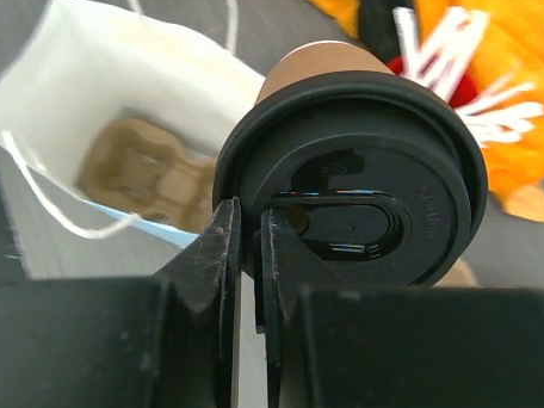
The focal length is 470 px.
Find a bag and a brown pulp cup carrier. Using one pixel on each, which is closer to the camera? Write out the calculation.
Bag: pixel (96, 65), depth ~ 43.7 cm
Brown pulp cup carrier: pixel (137, 170), depth ~ 55.9 cm
Compare the depths: 43.7 < 55.9
Answer: bag
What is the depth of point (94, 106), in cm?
49.7
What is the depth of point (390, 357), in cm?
3.1
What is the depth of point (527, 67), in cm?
48.7
